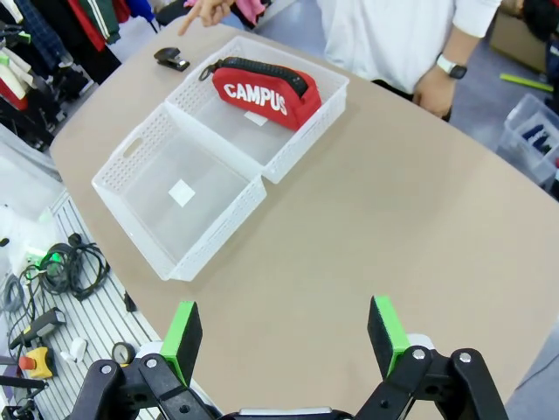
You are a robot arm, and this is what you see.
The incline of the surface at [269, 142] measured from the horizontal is 1°.
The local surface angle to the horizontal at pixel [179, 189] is 0°.
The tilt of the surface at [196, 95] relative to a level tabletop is 78°.
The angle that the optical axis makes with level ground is 63°.
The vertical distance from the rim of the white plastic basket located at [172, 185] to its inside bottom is 71 millimeters.
